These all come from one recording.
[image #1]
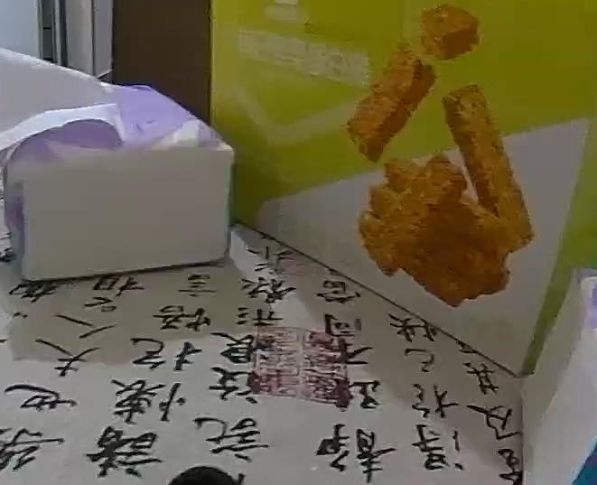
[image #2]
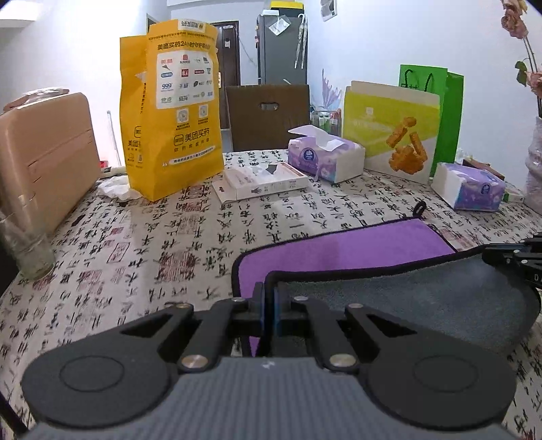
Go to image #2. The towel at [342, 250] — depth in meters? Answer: 0.291 metres
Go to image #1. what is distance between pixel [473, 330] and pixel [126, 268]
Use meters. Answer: 0.161 metres
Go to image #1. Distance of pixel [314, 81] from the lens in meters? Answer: 0.314 metres
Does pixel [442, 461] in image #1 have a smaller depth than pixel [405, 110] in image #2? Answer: yes
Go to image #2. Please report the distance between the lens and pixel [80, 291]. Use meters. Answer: 0.233 metres
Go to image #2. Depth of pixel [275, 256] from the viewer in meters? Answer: 0.286 metres
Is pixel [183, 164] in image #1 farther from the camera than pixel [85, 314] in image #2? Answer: yes
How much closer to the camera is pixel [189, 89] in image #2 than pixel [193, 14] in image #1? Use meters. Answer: 0.667 metres
